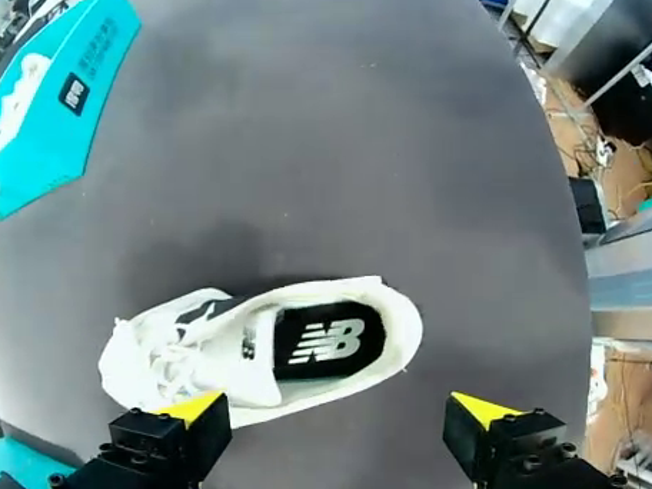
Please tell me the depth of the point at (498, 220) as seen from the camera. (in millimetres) Estimated at 284 mm.
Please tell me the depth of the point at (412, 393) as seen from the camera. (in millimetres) Estimated at 248 mm.
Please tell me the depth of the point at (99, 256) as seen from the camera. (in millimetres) Estimated at 289 mm.
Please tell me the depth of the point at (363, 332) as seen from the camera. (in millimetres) Estimated at 220 mm.
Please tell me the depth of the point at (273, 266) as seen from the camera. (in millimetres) Estimated at 279 mm.
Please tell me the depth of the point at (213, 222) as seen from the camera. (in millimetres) Estimated at 291 mm.
